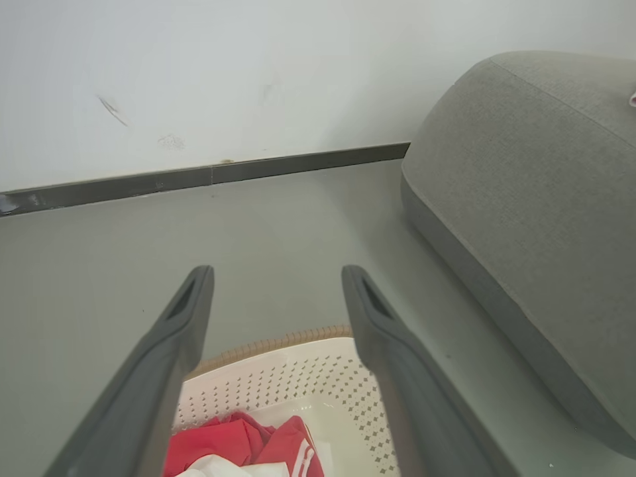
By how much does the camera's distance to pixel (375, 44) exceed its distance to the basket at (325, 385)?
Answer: By about 203 mm.
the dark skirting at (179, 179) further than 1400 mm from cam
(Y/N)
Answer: N
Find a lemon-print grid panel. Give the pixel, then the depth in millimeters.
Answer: I can't tell, because I don't see any lemon-print grid panel.
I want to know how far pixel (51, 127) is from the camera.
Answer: Pixel (51, 127) sits about 441 mm away.
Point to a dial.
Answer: This photo doesn't show any dial.
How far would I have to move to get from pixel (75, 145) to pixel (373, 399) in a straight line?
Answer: approx 572 mm
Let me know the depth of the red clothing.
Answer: Roughly 325 mm.
